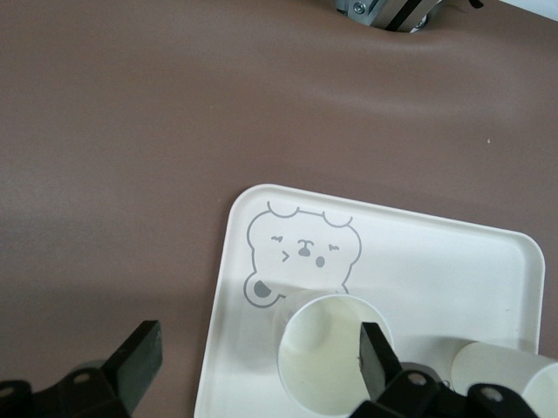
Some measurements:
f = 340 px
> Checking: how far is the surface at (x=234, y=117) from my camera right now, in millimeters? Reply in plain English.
The camera is separated from the surface at (x=234, y=117) by 297 millimeters.
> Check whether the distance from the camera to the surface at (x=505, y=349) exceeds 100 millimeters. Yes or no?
yes
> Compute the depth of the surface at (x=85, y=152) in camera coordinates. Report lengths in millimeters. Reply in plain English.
Looking through the camera, the surface at (x=85, y=152) is about 273 millimeters away.
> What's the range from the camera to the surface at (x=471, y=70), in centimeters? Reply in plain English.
The surface at (x=471, y=70) lies at roughly 34.3 centimeters from the camera.
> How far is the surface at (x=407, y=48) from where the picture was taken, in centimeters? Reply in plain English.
The surface at (x=407, y=48) lies at roughly 33.1 centimeters from the camera.
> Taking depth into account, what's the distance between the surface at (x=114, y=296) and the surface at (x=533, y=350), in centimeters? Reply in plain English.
Between the surface at (x=114, y=296) and the surface at (x=533, y=350), the distance is 38.6 centimeters.
